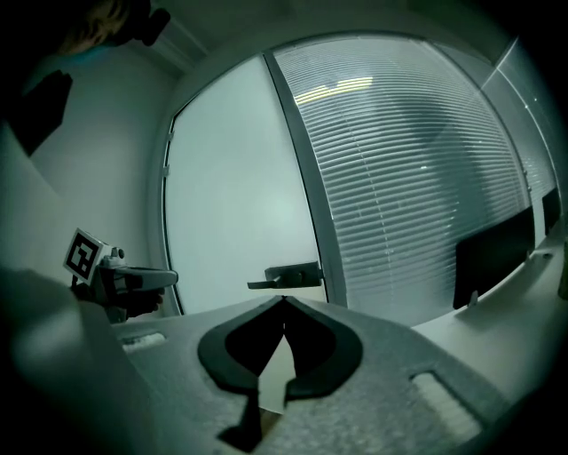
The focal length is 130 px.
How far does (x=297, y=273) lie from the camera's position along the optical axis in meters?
0.40

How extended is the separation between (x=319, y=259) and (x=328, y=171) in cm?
27.1

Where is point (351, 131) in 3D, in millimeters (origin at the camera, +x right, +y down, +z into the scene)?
(221, -311, 363)

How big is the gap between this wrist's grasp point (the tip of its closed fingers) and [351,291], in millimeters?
352

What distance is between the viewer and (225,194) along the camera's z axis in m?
0.51

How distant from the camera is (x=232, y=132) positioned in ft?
1.67

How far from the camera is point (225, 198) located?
19.90 inches

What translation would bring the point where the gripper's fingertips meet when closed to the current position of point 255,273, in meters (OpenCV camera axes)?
(-0.102, 0.119, 0.354)

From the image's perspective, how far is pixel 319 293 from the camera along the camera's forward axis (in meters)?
0.39

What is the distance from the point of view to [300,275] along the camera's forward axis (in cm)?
39.4

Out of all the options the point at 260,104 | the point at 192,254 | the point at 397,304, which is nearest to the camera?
the point at 397,304

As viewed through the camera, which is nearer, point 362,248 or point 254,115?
point 362,248

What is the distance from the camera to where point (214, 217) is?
0.52m

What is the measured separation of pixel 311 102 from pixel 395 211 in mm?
490

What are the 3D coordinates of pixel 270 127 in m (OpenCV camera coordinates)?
(-0.059, -0.386, 0.455)

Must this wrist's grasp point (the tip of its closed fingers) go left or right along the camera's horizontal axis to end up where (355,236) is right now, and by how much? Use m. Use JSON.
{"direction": "right", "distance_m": 0.210}

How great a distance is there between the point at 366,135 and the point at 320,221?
32.9 centimetres

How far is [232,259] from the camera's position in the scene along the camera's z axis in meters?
0.49

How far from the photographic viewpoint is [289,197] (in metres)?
0.43

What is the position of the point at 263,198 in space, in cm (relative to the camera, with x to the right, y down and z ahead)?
(-7.7, -9.4, 45.6)

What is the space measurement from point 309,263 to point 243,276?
25.7cm

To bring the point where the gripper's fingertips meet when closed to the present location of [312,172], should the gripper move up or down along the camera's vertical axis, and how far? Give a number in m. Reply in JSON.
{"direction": "up", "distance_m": 0.212}

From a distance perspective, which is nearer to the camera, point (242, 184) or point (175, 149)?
point (242, 184)

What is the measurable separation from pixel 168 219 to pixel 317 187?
831mm

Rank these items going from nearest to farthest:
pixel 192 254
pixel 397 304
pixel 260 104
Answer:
pixel 397 304, pixel 260 104, pixel 192 254

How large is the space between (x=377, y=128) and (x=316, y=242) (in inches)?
17.25

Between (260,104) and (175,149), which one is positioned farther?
(175,149)
